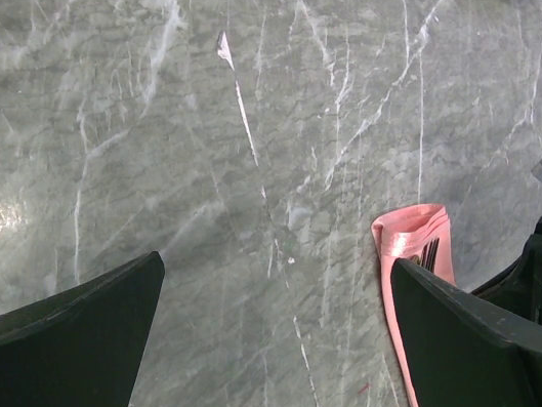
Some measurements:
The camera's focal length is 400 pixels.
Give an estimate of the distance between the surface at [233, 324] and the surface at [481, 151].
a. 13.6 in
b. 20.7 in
a.
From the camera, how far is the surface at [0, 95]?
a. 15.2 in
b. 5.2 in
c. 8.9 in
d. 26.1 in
c.
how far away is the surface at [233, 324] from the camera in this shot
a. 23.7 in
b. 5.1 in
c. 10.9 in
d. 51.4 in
c.
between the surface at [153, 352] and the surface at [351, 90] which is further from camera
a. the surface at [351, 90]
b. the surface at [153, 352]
a.
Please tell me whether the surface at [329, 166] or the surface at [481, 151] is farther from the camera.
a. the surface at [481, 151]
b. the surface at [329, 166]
a.
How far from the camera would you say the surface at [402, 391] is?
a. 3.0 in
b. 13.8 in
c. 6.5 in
b.
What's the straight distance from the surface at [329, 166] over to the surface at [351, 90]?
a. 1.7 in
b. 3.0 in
b.
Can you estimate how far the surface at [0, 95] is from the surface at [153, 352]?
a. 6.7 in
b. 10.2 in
a.
